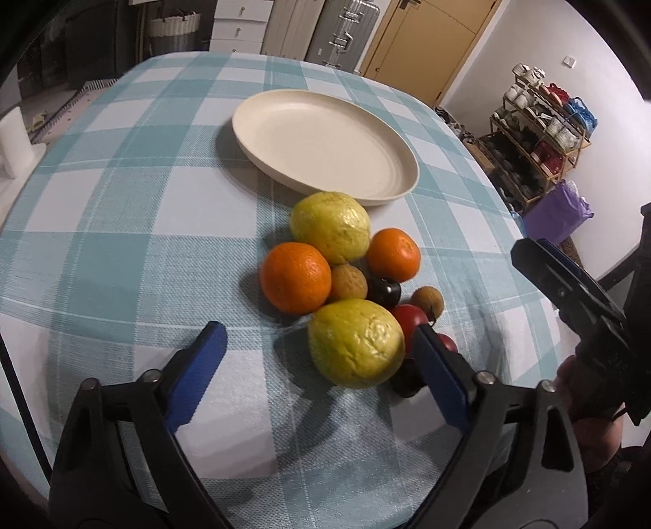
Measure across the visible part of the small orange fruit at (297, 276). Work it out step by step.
True size ≈ 3.8 cm
Edges: (274, 305), (318, 251)
Apparent size = √((318 - 274)² + (305 - 251)²) = 70 px
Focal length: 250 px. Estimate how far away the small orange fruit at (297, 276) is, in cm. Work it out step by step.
Distance from the camera = focal length × true size / apparent size = 250 × 3.8 / 70 = 13.6 cm
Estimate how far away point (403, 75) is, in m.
1.864
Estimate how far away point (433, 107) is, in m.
2.157
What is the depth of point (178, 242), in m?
0.152
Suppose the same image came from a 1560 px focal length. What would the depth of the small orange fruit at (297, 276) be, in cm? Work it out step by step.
Distance from the camera = focal length × true size / apparent size = 1560 × 3.8 / 70 = 84.7 cm
